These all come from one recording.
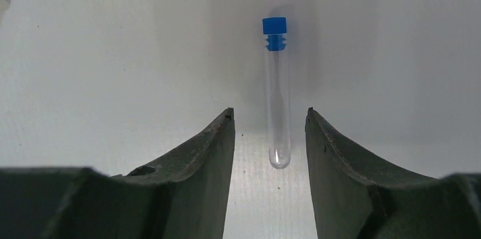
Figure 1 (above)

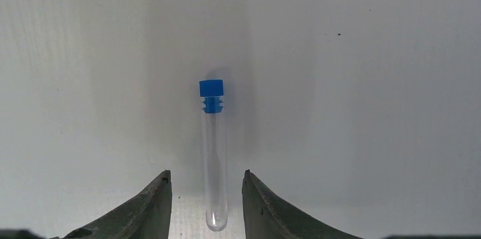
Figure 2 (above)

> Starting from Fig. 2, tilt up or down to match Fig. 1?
down
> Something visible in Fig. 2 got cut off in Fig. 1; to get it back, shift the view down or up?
up
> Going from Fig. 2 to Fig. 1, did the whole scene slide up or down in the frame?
up
